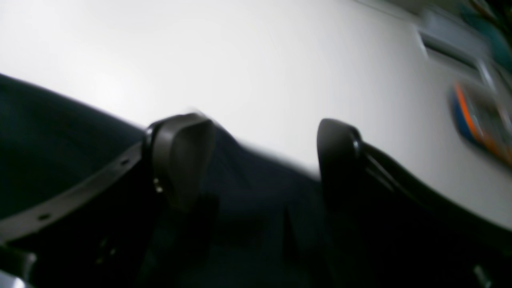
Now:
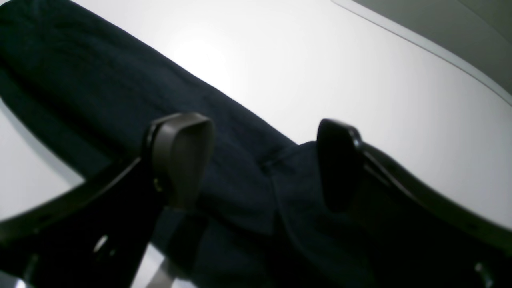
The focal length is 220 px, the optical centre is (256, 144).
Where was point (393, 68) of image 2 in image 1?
[269, 32]
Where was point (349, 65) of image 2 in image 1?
[220, 38]
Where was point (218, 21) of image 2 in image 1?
[39, 15]
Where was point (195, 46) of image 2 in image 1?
[5, 55]
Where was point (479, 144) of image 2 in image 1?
[357, 91]
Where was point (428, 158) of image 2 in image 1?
[311, 118]
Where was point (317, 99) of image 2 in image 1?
[185, 86]
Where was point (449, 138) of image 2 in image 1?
[329, 93]
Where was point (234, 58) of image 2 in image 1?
[67, 59]
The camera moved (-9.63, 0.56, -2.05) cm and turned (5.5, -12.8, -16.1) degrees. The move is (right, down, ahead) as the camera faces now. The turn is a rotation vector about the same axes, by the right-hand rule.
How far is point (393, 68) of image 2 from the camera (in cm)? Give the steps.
Same point in image 1: (269, 32)
Lens distortion: small
Without the rotation = (269, 32) rotated by (-5.5, 12.8, 16.1) degrees = (346, 67)
Shift in x = 346 − 393 = -47 px
Pixels from centre = 346 − 256 = 90 px
Depth = (focal length × move right − pixels from centre × move ahead) / shift = (220 × (-9.63) − 90 × (-2.05)) / (-47) = (-2118.6 − (-184.5)) / (-47) = -1934.1 / (-47) = 41.2 cm
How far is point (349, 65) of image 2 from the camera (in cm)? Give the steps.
Same point in image 1: (220, 38)
Lens distortion: small
Without the rotation = (220, 38) rotated by (-5.5, 12.8, 16.1) degrees = (296, 64)
Shift in x = 296 − 349 = -53 px
Pixels from centre = 296 − 256 = 40 px
Depth = (focal length × move right − pixels from centre × move ahead) / shift = (220 × (-9.63) − 40 × (-2.05)) / (-53) = (-2118.6 − (-82)) / (-53) = -2036.6 / (-53) = 38.4 cm
